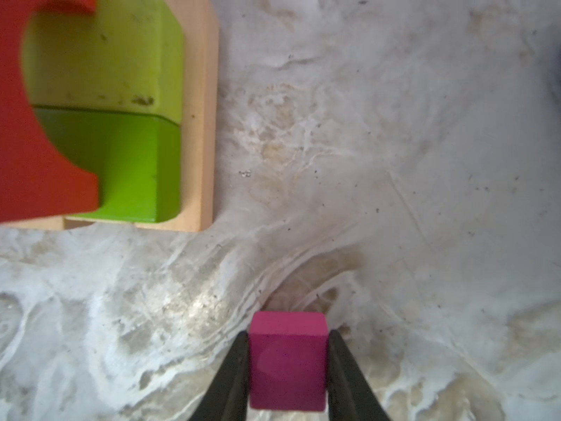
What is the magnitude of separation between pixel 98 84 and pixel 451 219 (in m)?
0.132

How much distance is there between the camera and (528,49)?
90 mm

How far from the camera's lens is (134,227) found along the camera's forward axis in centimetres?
10.3

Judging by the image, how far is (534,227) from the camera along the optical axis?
0.097 meters

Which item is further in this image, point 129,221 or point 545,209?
point 545,209

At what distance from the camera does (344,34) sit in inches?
3.62

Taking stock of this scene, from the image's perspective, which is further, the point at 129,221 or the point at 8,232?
the point at 8,232

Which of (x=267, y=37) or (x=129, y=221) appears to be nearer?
(x=129, y=221)

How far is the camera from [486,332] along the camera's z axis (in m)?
0.103

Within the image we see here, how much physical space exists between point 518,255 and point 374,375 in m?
0.079

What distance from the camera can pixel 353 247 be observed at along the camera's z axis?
3.96 inches

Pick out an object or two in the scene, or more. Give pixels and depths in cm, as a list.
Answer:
- magenta cube (287, 359): 8.7 cm

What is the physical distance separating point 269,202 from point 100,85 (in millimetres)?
63

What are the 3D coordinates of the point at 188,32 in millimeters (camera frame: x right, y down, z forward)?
(-31, -56, 80)

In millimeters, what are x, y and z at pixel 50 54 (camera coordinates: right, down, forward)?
(-64, -41, 68)

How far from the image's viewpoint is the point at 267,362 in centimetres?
8.7

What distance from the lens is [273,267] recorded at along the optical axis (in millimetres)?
103
